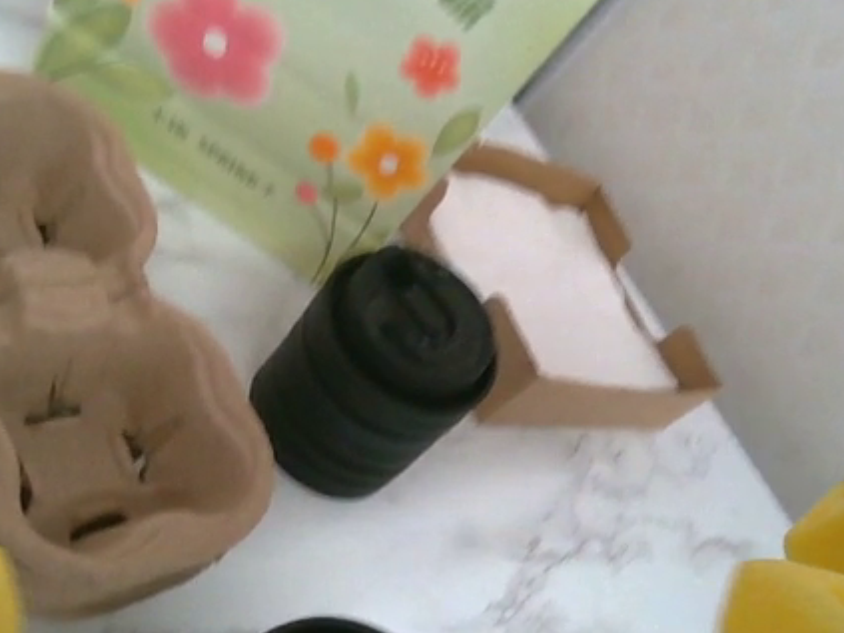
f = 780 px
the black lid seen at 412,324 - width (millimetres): 78
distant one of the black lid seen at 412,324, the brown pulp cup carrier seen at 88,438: black lid
